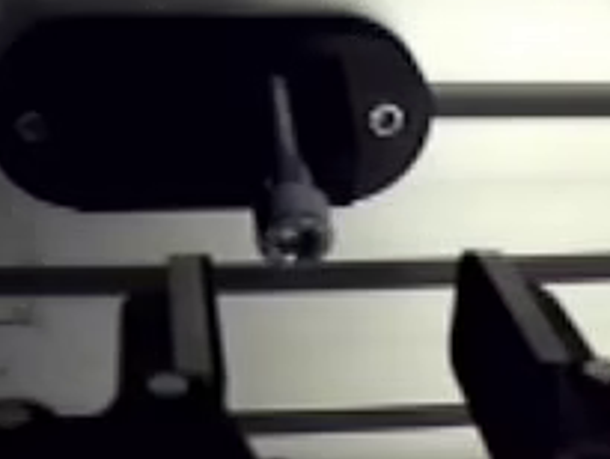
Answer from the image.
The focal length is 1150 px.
[INFO] camera-to-bolt at <287, 180> distance: 23.4 centimetres
[INFO] camera-to-black oval holder at <206, 111> distance: 25.6 centimetres
[INFO] camera-to-surface at <394, 242> distance: 29.6 centimetres
[INFO] camera-to-surface at <391, 332> distance: 31.1 centimetres
[INFO] camera-to-surface at <272, 239> distance: 22.7 centimetres
[INFO] camera-to-surface at <111, 225> distance: 28.3 centimetres
[INFO] depth reading for the surface at <162, 216>: 28.4 centimetres
[INFO] measured distance the black oval holder at <206, 111> to the surface at <162, 216>: 3.9 centimetres
